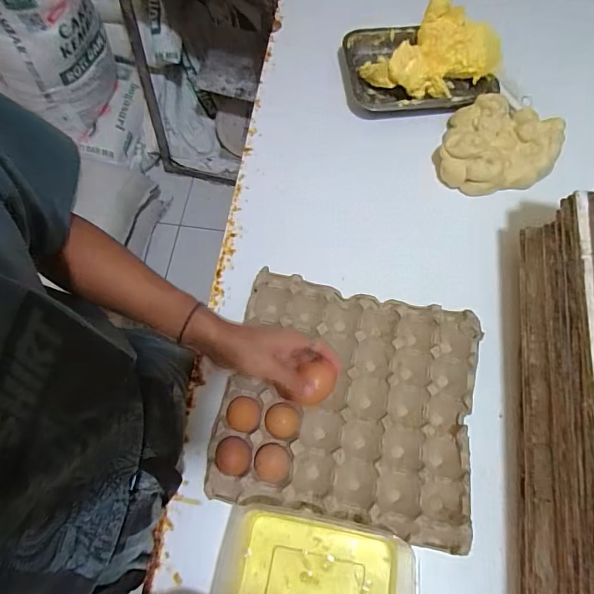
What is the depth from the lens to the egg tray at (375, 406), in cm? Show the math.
Edge pixels: (211, 431), (470, 485)
Actual size parallel to the image plane ≈ 34.2 cm
Size in pixels = √((470 − 211)² + (485 − 431)²) = 265 px
Focal length ≈ 420 px
Distance = focal length × actual size / size in pixels = 420 × 34.2 / 265 = 54.2 cm
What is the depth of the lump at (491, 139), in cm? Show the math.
Edge pixels: (433, 152), (561, 151)
Actual size parallel to the image plane ≈ 20.8 cm
Size in pixels = √((561 − 433)² + (152 − 151)²) = 128 px
Distance = focal length × actual size / size in pixels = 420 × 20.8 / 128 = 68.2 cm
